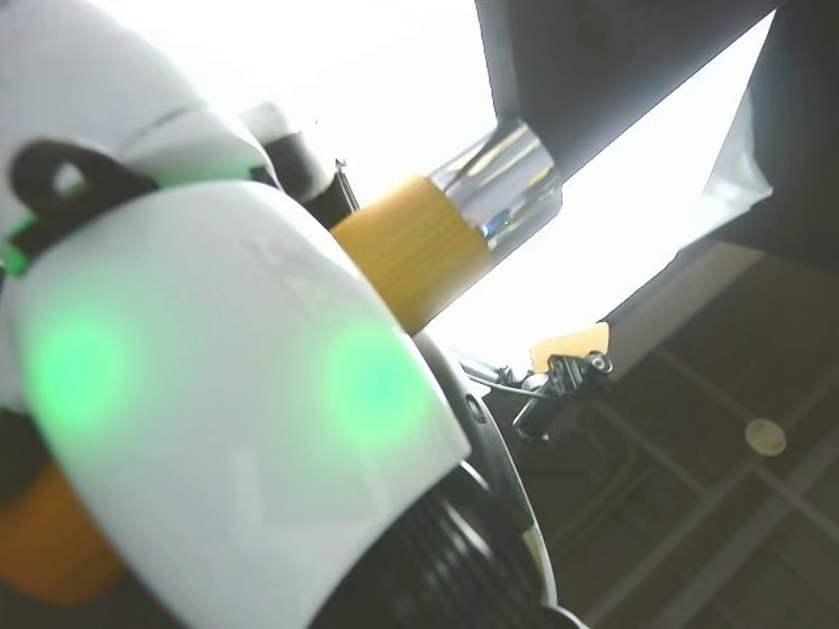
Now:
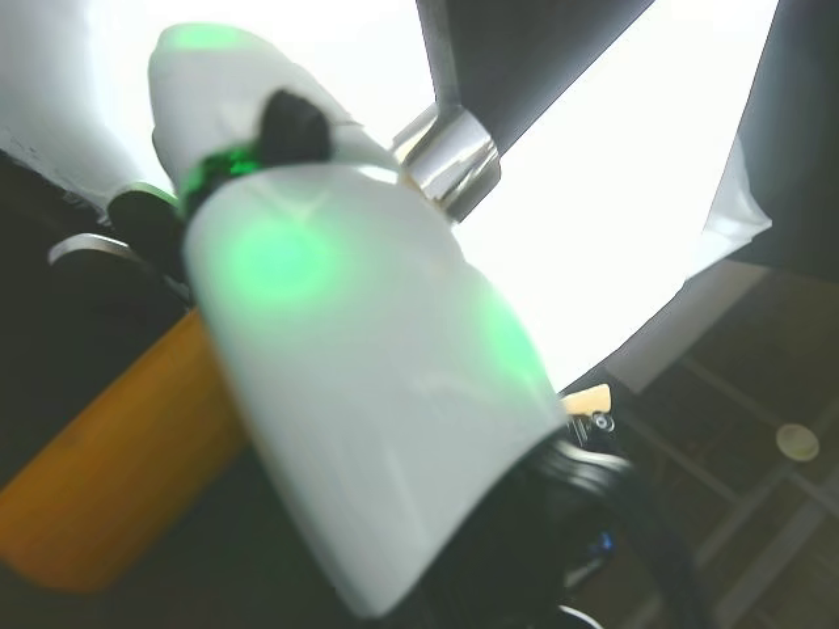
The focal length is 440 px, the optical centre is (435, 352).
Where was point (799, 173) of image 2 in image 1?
[808, 134]
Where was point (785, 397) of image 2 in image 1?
[756, 393]
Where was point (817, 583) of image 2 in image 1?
[773, 573]
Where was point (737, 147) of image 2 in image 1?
[748, 98]
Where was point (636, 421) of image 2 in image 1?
[610, 408]
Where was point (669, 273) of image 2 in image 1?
[663, 238]
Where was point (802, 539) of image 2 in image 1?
[763, 531]
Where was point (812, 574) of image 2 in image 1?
[769, 564]
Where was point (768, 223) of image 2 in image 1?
[769, 191]
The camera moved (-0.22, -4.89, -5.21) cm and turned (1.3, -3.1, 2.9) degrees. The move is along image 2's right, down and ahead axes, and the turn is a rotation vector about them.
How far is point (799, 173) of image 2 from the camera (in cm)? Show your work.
Same point in image 1: (808, 134)
Lens distortion: too large to triangulate
Depth by eye ≈ 57.4 cm
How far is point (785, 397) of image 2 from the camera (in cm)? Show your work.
Same point in image 1: (756, 393)
Lens distortion: too large to triangulate
Depth by eye ≈ 181.9 cm
